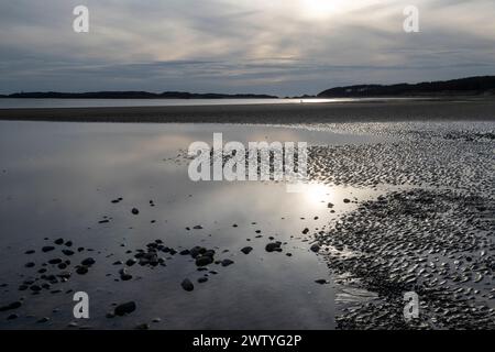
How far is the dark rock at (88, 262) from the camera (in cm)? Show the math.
Edge pixels: (82, 265), (93, 258)
True size ≈ 31.3 cm
Size in pixels = √((93 - 82)² + (265 - 258)²) = 13 px
Focal length ≈ 450 px
Distance from the camera = focal length × true size / size in pixels = 450 × 31.3 / 13 = 1083.5 cm
